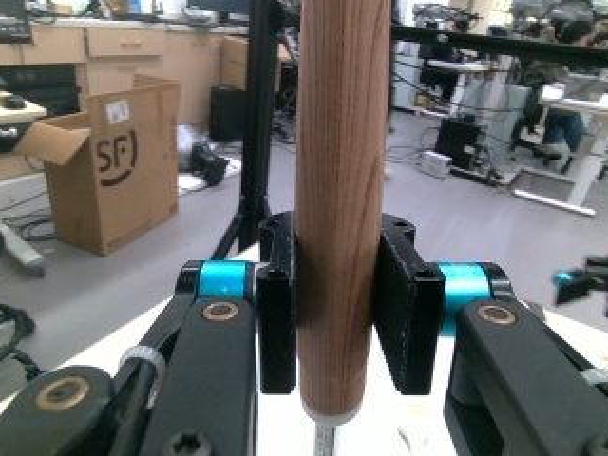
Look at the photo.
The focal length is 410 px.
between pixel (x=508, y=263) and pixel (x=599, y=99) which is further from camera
pixel (x=599, y=99)

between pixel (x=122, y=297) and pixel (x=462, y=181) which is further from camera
pixel (x=462, y=181)

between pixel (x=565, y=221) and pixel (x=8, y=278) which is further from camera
pixel (x=565, y=221)

